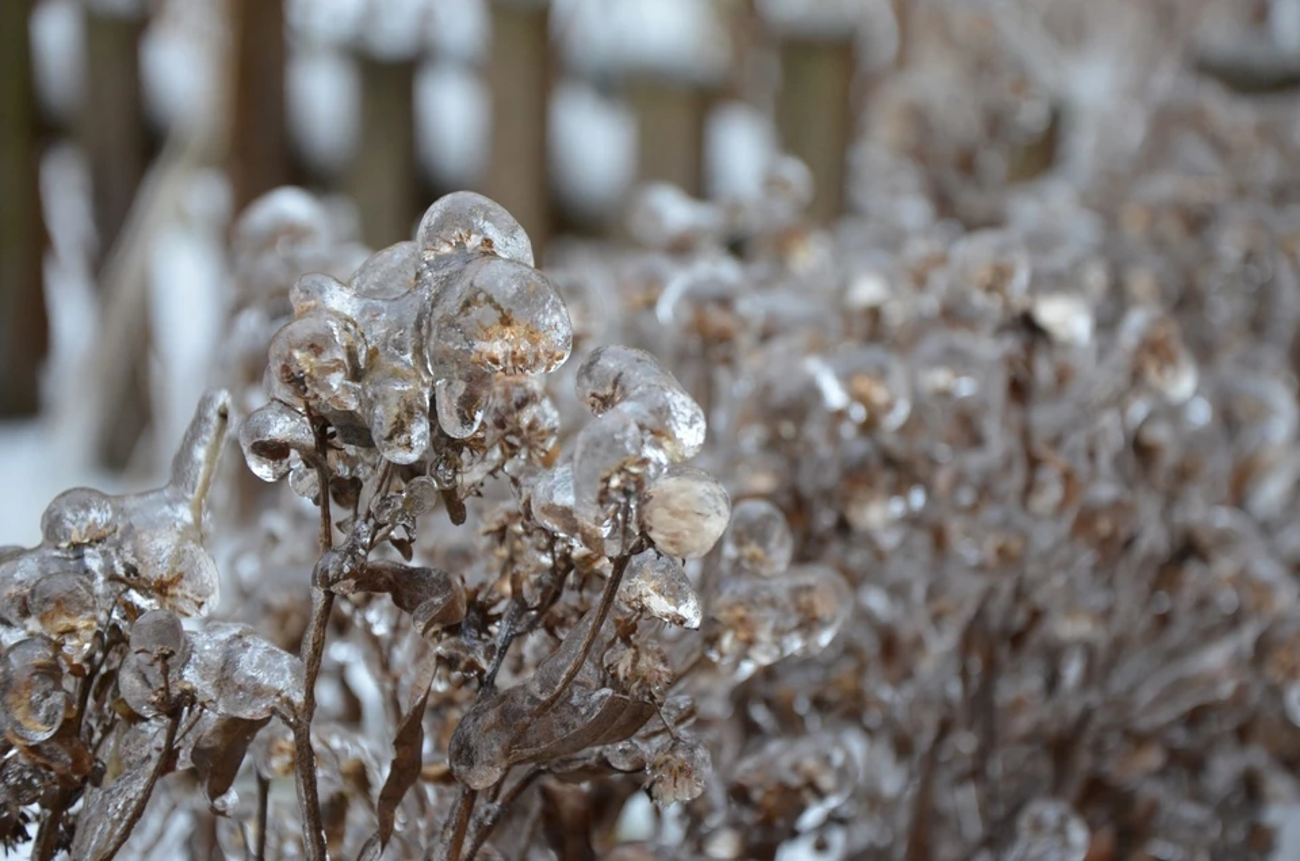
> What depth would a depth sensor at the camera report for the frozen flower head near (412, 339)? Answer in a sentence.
Measured from the camera, the frozen flower head near (412, 339) is 25.4 centimetres away.
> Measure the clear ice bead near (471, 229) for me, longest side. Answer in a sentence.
The longest side of the clear ice bead near (471, 229) is approximately 1.3 centimetres.
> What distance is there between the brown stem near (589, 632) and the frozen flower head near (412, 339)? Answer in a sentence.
Taking depth into account, the brown stem near (589, 632) and the frozen flower head near (412, 339) are 3.9 centimetres apart.
